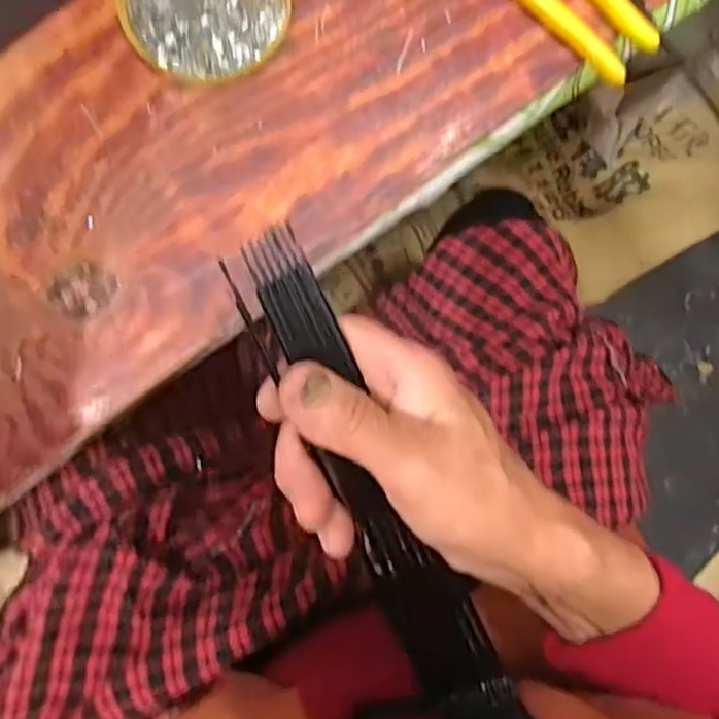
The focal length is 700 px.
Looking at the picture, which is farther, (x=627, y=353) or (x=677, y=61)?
(x=677, y=61)

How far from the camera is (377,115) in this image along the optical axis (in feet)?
1.14

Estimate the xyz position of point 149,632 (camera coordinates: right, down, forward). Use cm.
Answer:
(-13.8, 18.1, 50.4)

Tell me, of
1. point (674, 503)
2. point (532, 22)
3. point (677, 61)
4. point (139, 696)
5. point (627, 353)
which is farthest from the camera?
point (674, 503)

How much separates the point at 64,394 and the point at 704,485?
1.04 m

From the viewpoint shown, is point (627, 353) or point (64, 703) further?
point (627, 353)

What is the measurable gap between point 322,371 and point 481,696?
0.562ft

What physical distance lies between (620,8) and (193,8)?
8.58 inches

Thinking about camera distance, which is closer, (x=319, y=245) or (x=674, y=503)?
(x=319, y=245)

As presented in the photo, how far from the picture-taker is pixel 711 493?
1.11m

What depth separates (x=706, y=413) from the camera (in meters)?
1.11

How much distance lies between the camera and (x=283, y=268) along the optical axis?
275mm

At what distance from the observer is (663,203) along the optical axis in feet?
3.44

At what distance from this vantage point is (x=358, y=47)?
13.65 inches

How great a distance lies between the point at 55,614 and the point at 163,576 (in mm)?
68

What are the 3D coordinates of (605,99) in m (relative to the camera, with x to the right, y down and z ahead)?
(0.313, -0.332, 0.838)

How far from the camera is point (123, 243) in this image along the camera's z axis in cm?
35.6

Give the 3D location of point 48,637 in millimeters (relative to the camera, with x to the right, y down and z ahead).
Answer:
(-198, 177, 492)

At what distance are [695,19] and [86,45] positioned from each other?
909 mm

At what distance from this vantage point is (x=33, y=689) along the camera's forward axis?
494 millimetres

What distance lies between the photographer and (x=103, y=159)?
1.163 ft

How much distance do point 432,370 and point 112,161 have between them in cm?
20.0

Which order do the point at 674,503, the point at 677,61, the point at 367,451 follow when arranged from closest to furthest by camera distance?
the point at 367,451 → the point at 677,61 → the point at 674,503
